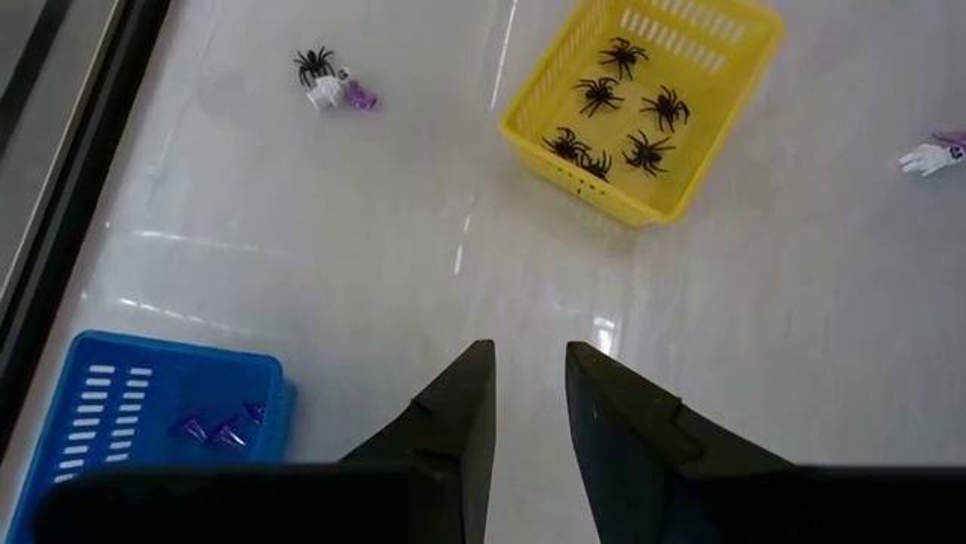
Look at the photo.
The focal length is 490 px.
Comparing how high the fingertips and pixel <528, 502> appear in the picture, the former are higher.
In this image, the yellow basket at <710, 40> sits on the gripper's right.
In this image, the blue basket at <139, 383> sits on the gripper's left.
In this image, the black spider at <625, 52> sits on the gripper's right.
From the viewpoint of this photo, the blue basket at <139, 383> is 0.29m away.
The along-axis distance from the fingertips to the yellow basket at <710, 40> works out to 0.25m.
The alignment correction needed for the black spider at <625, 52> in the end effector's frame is 0.09m right and 0.09m up.
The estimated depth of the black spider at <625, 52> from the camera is 0.34m.
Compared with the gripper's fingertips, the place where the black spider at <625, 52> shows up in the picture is higher.
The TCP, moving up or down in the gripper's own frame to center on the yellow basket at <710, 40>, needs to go 0.09m up.
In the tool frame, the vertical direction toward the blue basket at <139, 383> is down.
